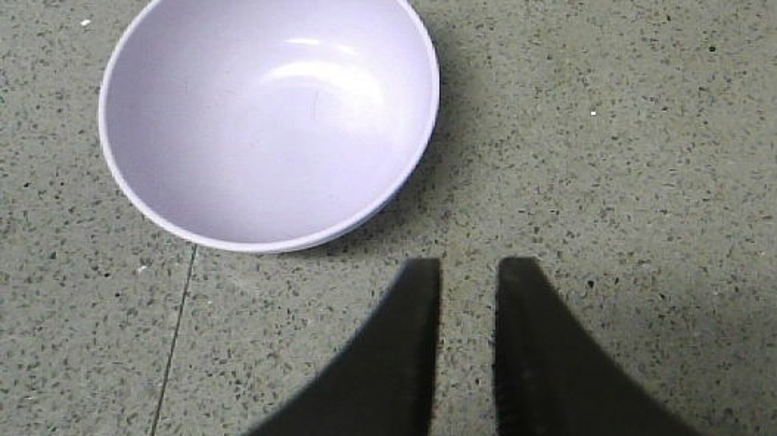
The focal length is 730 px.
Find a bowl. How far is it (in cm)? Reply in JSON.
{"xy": [270, 97], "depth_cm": 33.9}
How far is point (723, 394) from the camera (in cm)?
30.5
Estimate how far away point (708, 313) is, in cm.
31.8
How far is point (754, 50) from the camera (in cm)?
37.4
